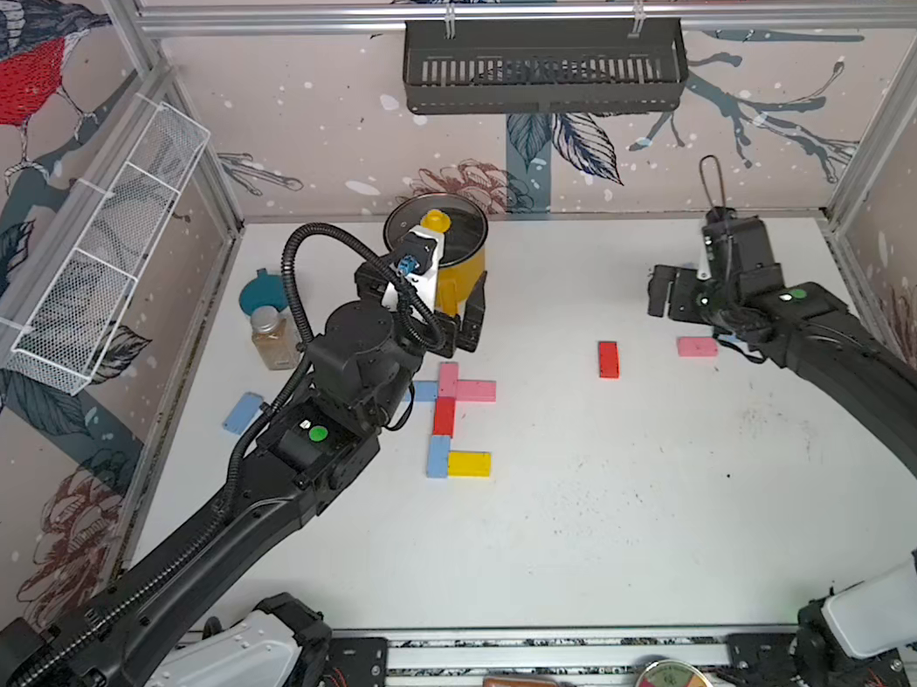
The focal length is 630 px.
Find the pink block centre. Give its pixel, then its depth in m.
(466, 391), 0.986 m
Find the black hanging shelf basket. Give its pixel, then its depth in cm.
(471, 68), 108.3 cm
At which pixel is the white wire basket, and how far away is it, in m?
(58, 337), 0.793 m
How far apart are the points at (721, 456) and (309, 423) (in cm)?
63.1
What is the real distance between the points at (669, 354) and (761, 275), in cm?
39.6
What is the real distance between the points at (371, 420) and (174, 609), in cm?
20.6
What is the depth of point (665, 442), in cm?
93.4
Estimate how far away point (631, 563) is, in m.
0.829
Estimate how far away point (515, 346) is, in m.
1.065
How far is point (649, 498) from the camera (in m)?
0.886
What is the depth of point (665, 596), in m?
0.805
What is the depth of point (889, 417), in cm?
50.9
